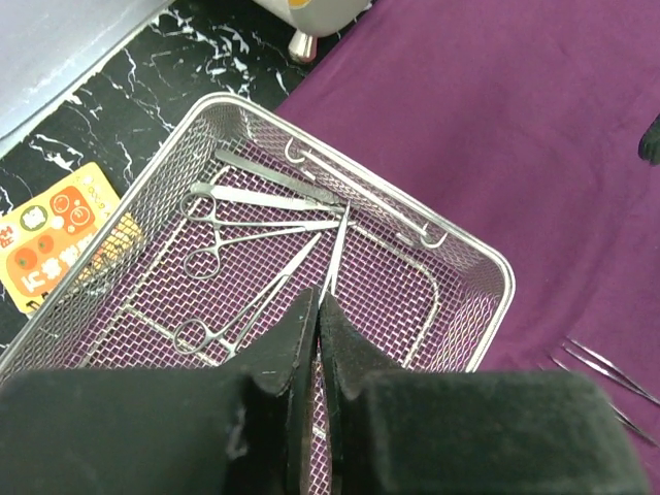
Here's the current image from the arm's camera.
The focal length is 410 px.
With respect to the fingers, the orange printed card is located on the left.
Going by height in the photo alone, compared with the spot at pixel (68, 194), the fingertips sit lower.
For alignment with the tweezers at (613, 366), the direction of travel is right.
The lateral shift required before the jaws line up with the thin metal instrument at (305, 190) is 0.013 m to the left.
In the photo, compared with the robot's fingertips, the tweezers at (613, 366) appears lower.
